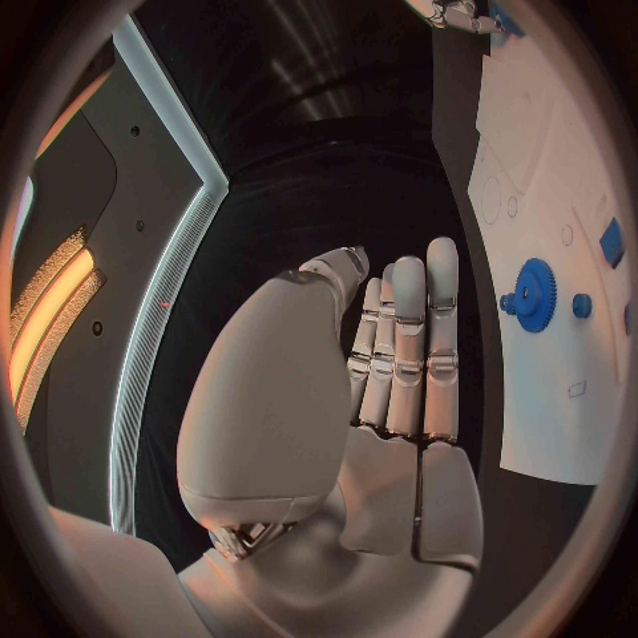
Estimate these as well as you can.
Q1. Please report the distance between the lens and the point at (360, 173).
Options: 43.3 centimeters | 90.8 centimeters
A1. 90.8 centimeters

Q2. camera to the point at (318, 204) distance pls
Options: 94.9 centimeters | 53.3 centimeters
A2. 94.9 centimeters

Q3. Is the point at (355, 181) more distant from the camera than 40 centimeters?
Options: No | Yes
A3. Yes

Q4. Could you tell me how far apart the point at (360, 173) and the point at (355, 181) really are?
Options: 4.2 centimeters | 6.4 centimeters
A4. 6.4 centimeters

